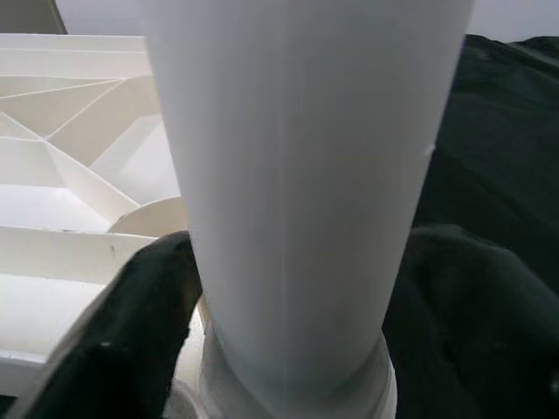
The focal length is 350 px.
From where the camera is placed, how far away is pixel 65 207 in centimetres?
21.7

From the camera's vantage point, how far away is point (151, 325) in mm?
61

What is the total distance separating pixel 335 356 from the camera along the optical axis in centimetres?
6.6

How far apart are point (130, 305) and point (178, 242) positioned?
0.065 feet

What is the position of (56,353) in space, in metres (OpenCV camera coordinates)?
(-0.037, 0.024, 0.058)

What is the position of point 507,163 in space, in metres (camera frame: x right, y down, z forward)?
(0.172, -0.031, 0.267)

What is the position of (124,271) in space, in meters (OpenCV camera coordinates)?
(-0.029, 0.012, 0.066)

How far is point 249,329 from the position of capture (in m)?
0.063

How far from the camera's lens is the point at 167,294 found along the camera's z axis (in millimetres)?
67

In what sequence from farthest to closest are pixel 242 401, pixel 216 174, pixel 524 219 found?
1. pixel 524 219
2. pixel 242 401
3. pixel 216 174

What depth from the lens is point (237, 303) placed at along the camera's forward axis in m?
0.061

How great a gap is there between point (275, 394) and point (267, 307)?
25 mm

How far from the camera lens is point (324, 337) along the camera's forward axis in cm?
6.2

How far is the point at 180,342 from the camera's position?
0.068 meters

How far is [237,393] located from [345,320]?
0.032m

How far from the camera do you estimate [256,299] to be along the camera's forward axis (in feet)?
0.191

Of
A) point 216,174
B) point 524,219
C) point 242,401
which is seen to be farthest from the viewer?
point 524,219

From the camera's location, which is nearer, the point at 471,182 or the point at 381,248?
the point at 381,248

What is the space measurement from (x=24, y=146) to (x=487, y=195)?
303 millimetres

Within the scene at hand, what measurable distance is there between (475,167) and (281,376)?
255 mm

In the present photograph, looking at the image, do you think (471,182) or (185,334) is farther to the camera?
(471,182)

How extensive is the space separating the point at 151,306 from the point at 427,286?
59 millimetres
